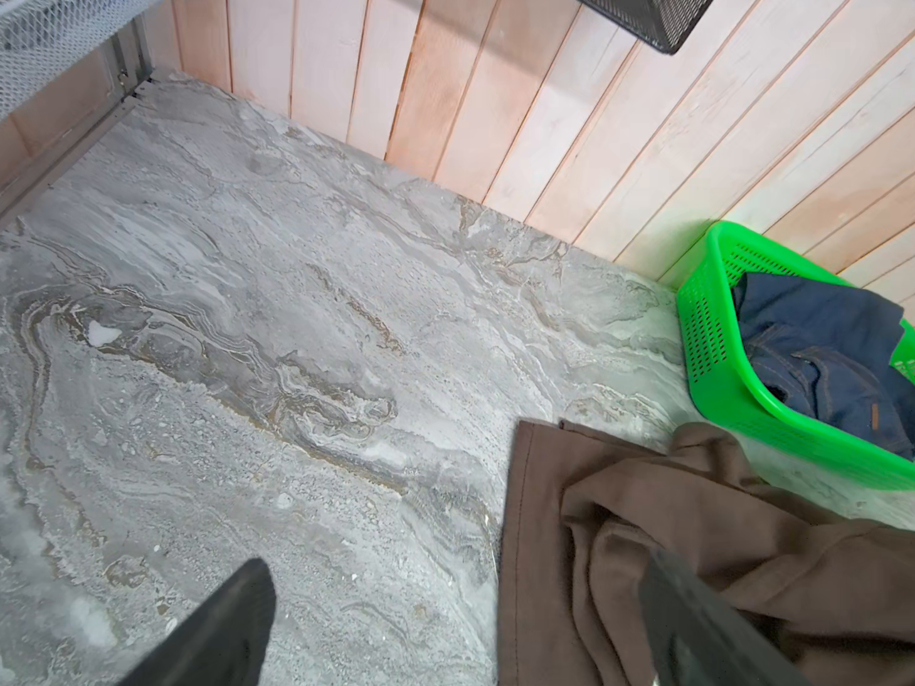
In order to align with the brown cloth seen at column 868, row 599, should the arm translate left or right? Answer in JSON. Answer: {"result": "right"}
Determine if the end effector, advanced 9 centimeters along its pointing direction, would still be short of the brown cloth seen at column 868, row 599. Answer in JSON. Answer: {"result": true}
